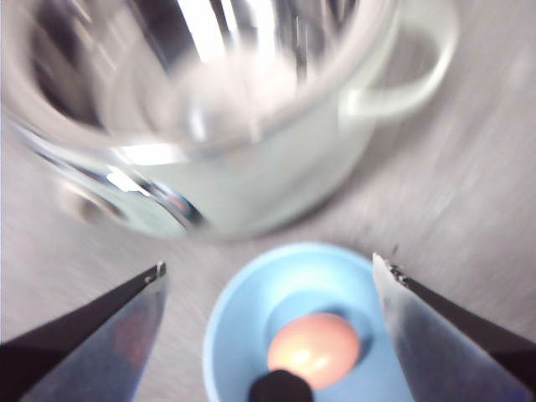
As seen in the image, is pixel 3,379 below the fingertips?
Yes.
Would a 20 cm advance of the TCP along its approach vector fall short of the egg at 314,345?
No.
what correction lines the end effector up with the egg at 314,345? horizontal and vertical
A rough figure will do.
2 cm to the right and 9 cm down in the end effector's frame.
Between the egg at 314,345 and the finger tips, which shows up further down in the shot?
The egg at 314,345 is further down in the shot.
